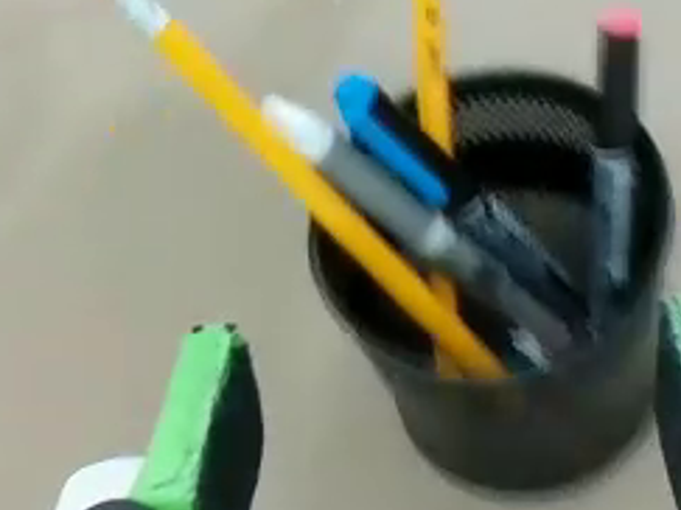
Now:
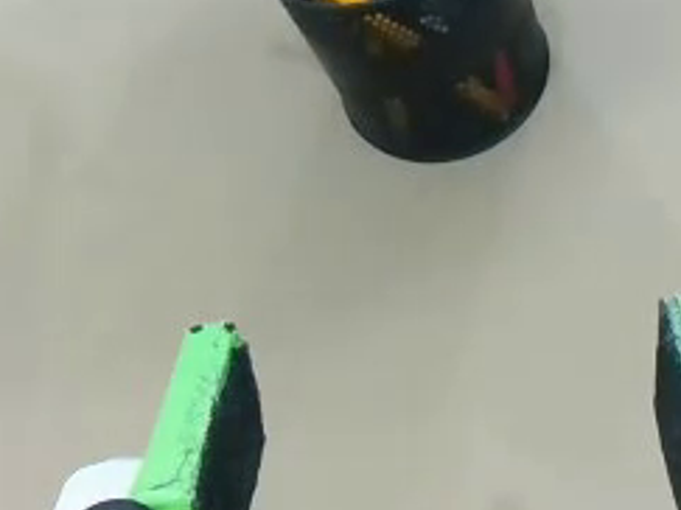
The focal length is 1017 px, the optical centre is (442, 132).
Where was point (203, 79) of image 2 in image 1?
[246, 279]
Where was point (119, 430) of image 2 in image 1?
out of view
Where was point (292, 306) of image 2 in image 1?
out of view
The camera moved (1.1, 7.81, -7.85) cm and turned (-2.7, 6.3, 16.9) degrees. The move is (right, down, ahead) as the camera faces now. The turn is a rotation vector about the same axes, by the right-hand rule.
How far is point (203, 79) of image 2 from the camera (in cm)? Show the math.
Match in image 1: (246, 279)
Lens distortion: small
Corrected for the turn = (246, 279) rotated by (2.7, -6.3, -16.9) degrees = (176, 302)
Parallax in y = 302 - 79 = 223 px
Pixels from centre = 302 - 132 = 170 px
Depth = (focal length * move down - pixels from centre * move ahead) / parallax = (1017 * 7.81 - 170 * (-7.85)) / 223 = (7942.77 - (-1334.5)) / 223 = 9277.27 / 223 = 41.6 cm
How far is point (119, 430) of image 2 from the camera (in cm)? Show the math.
Match in image 1: out of view, so can't triangulate
Depth ≈ 34.3 cm
